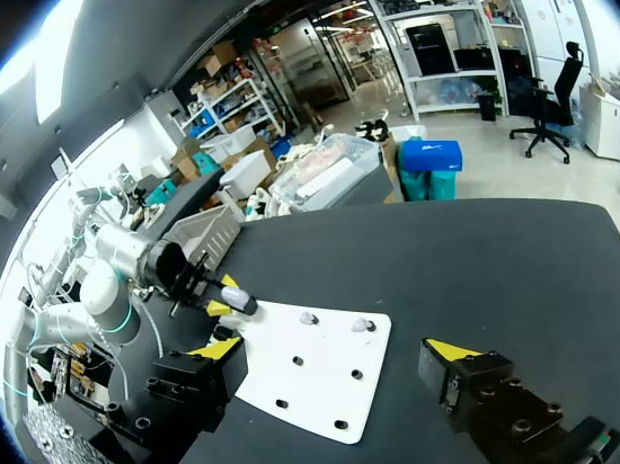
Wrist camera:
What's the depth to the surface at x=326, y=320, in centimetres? The camera's distance to the surface at x=326, y=320 comes out to 29.5 cm.
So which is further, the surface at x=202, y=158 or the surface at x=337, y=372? Comparing the surface at x=202, y=158 with the surface at x=337, y=372, the object at greater depth is the surface at x=202, y=158.
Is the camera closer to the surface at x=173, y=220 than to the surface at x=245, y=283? no
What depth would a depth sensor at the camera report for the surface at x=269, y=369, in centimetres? The range from the camera to the surface at x=269, y=369 is 27.5 cm.
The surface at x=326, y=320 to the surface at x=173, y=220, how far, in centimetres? Going straight from the surface at x=326, y=320 to the surface at x=173, y=220 covers 128.8 cm.
